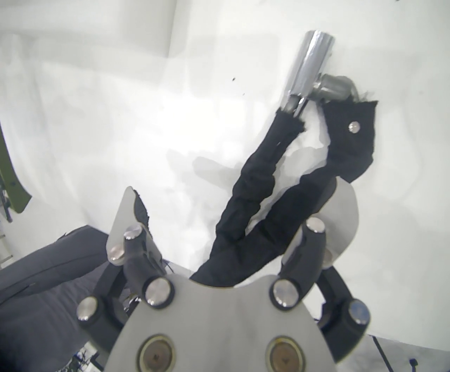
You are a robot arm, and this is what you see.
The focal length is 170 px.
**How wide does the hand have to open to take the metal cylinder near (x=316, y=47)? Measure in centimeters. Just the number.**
1.6

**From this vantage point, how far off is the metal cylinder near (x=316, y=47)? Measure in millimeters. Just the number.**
94

